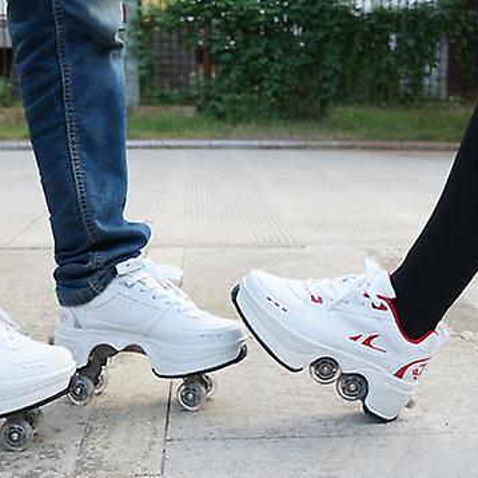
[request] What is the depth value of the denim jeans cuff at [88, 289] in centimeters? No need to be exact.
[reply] 181 cm
